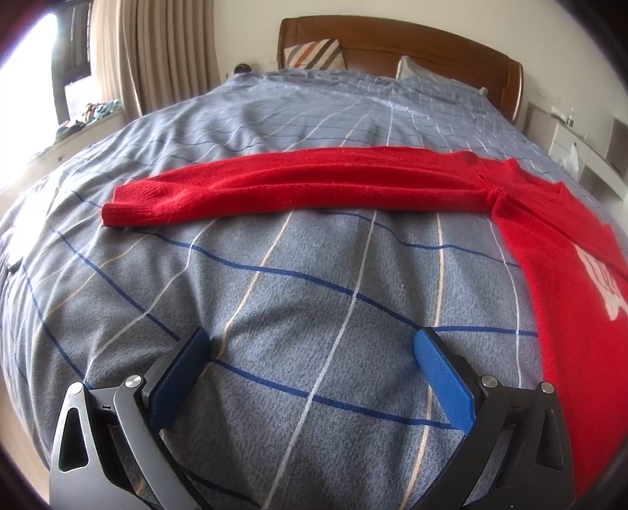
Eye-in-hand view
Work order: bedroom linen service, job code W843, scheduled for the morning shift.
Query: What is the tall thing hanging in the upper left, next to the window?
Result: A beige curtain.
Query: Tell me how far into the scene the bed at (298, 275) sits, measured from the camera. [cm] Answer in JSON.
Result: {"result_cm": 10.9}
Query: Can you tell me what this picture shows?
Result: A robot gripper with blue pads is held over a bed with a grey-blue checked cover, where a red long-sleeved garment is spread out in a bright bedroom.
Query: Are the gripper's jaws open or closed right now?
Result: The gripper is open, with a wide gap between its two jaws.
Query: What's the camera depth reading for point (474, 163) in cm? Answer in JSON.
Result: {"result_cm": 24.5}
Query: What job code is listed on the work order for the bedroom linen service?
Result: The job code listed is W843.
